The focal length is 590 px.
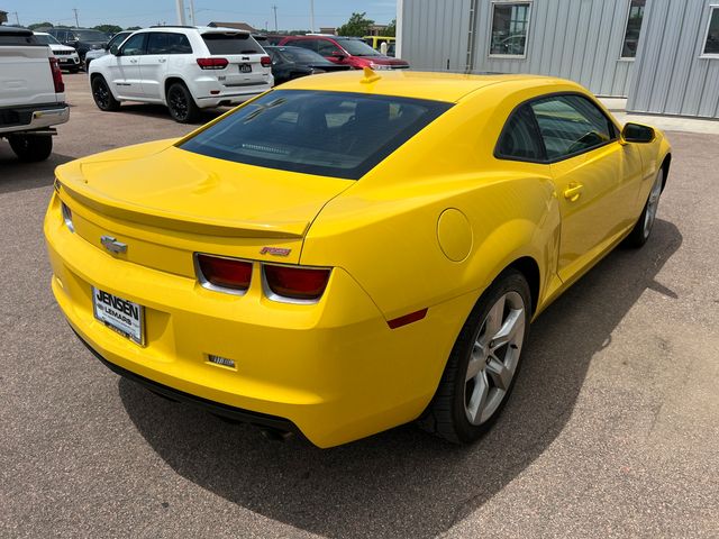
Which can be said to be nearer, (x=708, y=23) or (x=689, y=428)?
(x=689, y=428)

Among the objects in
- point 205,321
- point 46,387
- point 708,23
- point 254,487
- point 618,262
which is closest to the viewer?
point 205,321

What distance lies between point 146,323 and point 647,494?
202 centimetres

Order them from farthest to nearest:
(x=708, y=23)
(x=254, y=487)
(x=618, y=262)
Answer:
1. (x=708, y=23)
2. (x=618, y=262)
3. (x=254, y=487)

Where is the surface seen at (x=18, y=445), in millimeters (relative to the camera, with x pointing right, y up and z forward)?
(-1472, -759, 2555)

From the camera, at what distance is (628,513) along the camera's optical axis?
2219 millimetres

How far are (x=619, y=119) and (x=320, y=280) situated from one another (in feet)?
41.0

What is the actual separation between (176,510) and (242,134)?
1.75 m

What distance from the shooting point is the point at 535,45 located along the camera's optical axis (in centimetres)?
1576

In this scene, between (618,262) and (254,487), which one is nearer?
(254,487)

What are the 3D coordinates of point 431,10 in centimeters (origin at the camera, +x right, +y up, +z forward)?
(207, 740, 1691)

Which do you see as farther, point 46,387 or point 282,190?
point 46,387

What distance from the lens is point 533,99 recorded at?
3.09 meters

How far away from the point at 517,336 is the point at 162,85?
1066 cm

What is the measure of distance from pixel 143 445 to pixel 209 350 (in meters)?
0.87

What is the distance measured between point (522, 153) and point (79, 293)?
211cm

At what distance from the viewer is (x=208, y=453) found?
2.52 meters

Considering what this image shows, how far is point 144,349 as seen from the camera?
216 cm

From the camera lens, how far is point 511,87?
2998 millimetres

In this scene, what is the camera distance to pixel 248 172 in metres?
2.48

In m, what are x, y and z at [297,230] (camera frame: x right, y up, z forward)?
(-0.20, 0.12, 1.87)

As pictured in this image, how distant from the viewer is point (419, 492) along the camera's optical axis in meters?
2.32

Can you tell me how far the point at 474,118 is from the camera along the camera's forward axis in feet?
8.74
